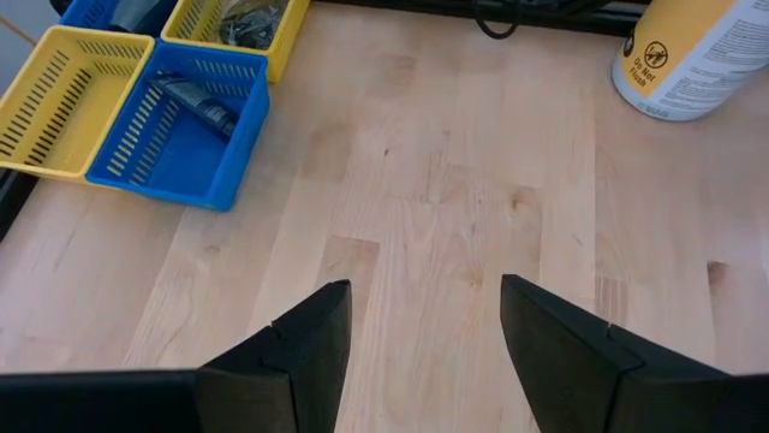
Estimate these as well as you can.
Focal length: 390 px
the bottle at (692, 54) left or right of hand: right
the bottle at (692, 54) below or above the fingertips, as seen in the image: above
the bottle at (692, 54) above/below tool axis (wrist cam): up: 7.5 centimetres
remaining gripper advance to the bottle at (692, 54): 25.1 centimetres
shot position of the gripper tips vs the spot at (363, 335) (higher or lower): higher
